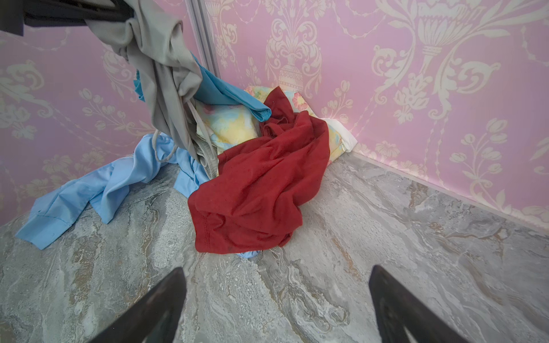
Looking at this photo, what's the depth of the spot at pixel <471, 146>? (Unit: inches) That's 13.9 inches.
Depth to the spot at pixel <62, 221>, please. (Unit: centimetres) Estimated at 36.8 centimetres.
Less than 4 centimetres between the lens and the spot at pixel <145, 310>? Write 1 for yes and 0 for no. 0
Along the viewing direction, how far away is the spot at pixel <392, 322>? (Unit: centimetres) The camera is 7.7 centimetres from the spot at pixel <392, 322>.
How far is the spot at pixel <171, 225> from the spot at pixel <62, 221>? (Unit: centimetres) Looks like 20.9 centimetres.
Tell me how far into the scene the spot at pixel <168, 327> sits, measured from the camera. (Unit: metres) 0.078 metres.
